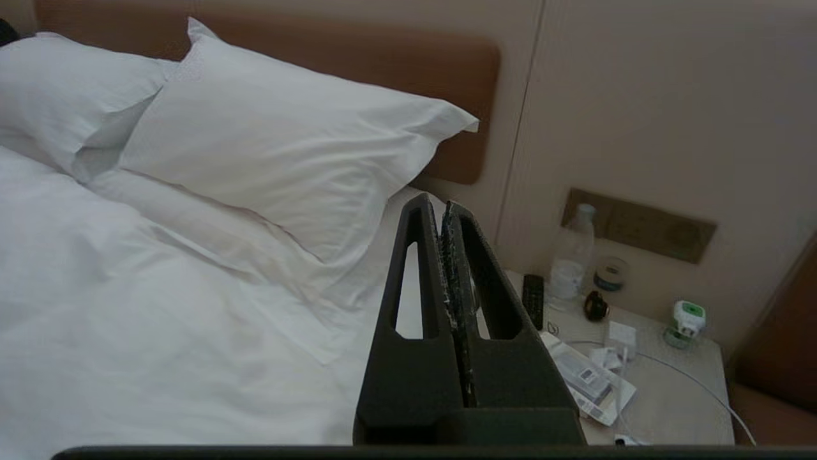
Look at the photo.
Looking through the camera, the puffy white wrinkled-cotton duvet is about 48 centimeters away.
The maximum extent of the bottle is roughly 22 centimeters.
Measured in 3D, the distance from the bottle at pixel 574,243 to the puffy white wrinkled-cotton duvet at pixel 154,356 is 71 centimeters.
The width of the bottle is 7 centimeters.
The camera sees the bottle at a depth of 81 centimeters.
